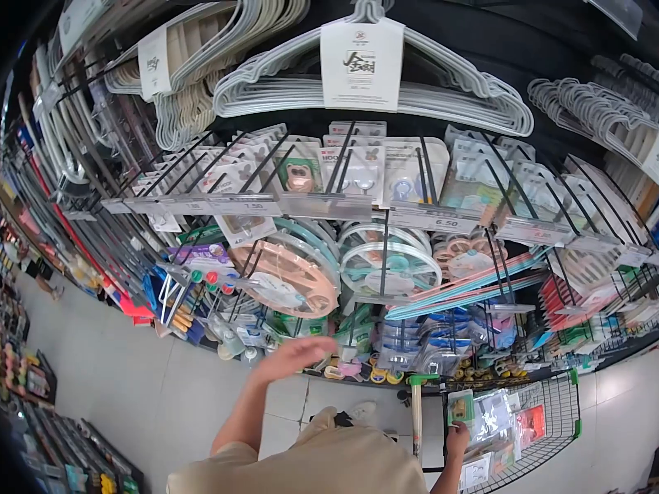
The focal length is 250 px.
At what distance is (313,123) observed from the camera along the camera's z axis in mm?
583

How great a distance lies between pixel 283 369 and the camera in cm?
40.6

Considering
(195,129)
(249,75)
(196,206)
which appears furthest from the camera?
(195,129)

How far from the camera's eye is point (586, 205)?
12.04 inches

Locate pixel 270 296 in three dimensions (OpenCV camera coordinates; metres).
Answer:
(-0.189, 0.155, 0.774)

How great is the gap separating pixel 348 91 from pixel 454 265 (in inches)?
24.00

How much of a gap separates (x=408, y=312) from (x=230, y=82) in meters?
0.71

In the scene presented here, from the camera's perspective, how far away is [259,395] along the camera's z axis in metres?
0.40

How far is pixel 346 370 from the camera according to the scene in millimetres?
1171

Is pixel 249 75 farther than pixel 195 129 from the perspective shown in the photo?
No

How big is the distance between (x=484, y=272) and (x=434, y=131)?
0.44 m

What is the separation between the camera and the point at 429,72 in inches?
15.45

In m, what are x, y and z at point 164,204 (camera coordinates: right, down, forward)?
(-0.254, -0.066, 0.324)

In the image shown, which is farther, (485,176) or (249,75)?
(485,176)

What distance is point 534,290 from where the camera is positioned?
90.4cm

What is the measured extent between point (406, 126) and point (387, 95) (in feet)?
1.10

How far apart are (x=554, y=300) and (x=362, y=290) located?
0.69 m

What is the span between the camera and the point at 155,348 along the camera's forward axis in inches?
65.94

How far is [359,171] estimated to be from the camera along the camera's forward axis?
45.2 centimetres

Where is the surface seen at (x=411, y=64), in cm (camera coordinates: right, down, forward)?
(16.0, -38.6, 40.7)

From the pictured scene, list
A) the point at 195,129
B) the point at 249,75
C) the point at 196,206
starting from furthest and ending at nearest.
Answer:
1. the point at 195,129
2. the point at 196,206
3. the point at 249,75

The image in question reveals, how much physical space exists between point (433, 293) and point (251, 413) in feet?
1.89

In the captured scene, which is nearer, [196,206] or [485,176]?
[196,206]
